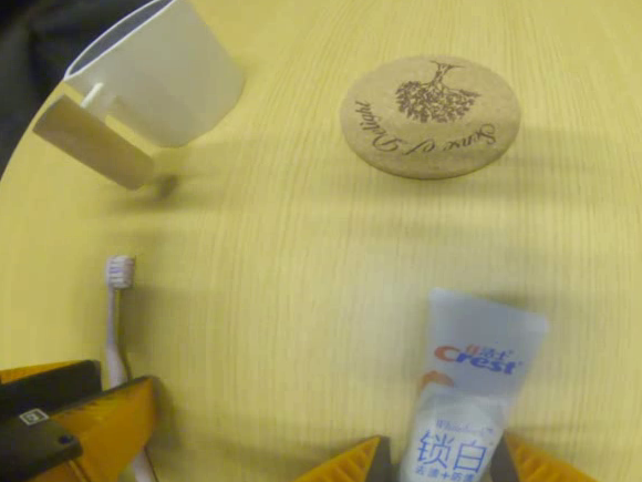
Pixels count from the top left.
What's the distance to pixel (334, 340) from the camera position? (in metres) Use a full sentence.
Seen from the camera, pixel (334, 340) lies at a depth of 0.153 m.

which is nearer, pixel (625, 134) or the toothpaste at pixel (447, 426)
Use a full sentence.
Looking at pixel (625, 134) and the toothpaste at pixel (447, 426), the camera sits closer to the toothpaste at pixel (447, 426).

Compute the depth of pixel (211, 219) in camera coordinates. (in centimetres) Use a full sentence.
The camera sees pixel (211, 219) at a depth of 19.7 cm.

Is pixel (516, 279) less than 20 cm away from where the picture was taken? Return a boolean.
True

